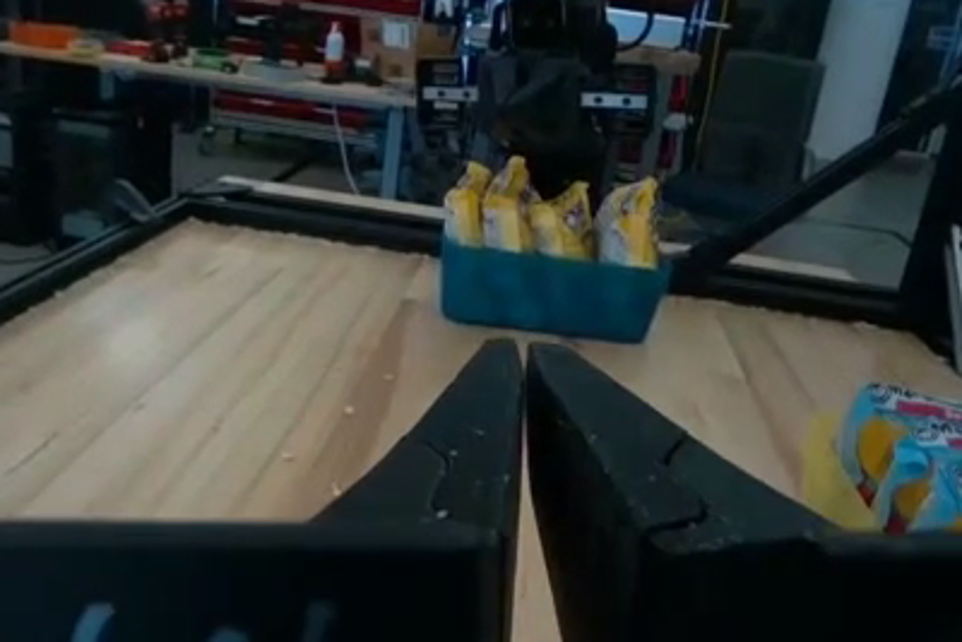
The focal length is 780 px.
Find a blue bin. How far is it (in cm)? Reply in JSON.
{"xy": [508, 289], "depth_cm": 62.3}
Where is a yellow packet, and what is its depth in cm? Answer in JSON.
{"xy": [465, 198], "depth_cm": 62.4}
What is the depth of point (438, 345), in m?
0.59
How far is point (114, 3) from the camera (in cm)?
452.1
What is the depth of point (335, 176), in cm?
438.0
